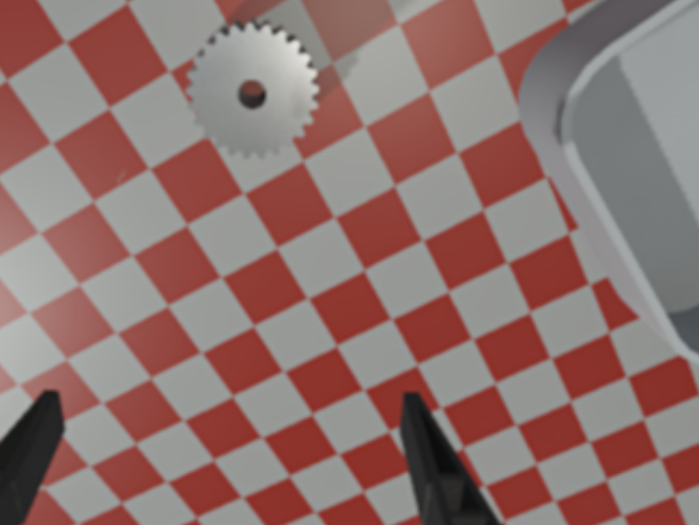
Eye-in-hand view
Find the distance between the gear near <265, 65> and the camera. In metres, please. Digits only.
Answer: 0.187
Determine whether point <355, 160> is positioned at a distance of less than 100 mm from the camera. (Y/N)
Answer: N
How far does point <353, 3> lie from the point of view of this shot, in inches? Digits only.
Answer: 8.1
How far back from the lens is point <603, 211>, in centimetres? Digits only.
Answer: 20.2
